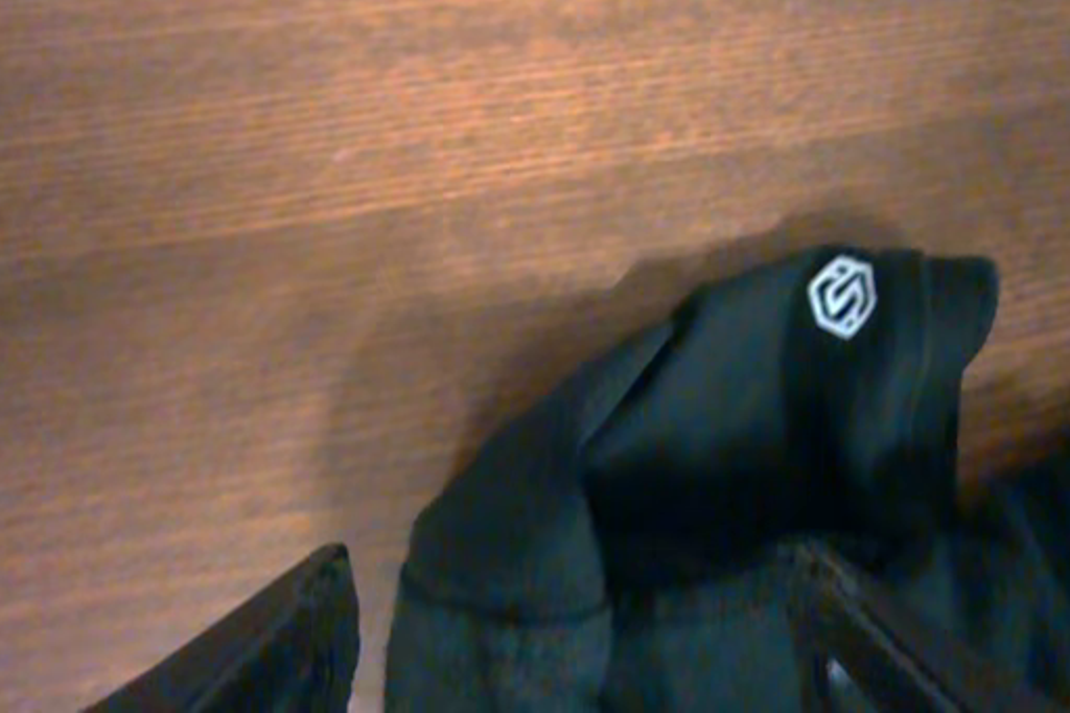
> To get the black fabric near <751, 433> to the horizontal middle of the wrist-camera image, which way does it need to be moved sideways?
Left.
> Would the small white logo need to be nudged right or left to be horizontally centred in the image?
Left.
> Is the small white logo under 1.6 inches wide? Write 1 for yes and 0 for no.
1
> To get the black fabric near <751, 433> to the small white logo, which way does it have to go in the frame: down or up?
Up.
